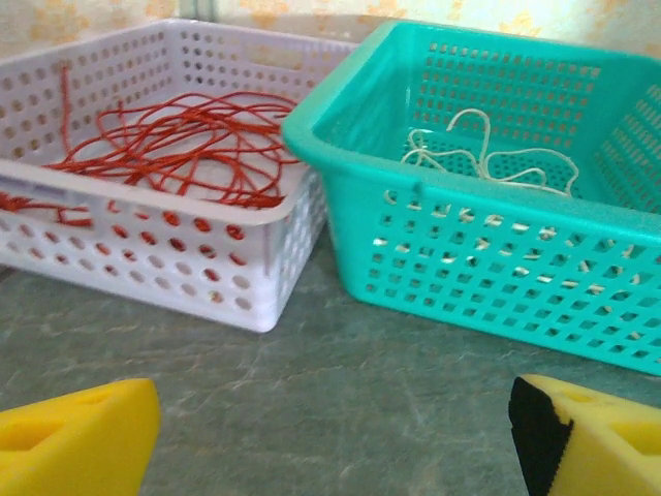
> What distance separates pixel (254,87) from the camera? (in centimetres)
The camera is 46 centimetres from pixel (254,87).
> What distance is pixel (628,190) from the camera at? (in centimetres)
I'd estimate 33 centimetres.
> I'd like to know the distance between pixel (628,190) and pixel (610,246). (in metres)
Somewhere around 0.23 metres.
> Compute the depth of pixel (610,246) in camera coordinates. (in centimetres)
About 15 centimetres.
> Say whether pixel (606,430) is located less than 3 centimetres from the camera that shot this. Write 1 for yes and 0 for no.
0
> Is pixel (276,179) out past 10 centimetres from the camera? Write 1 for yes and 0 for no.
1
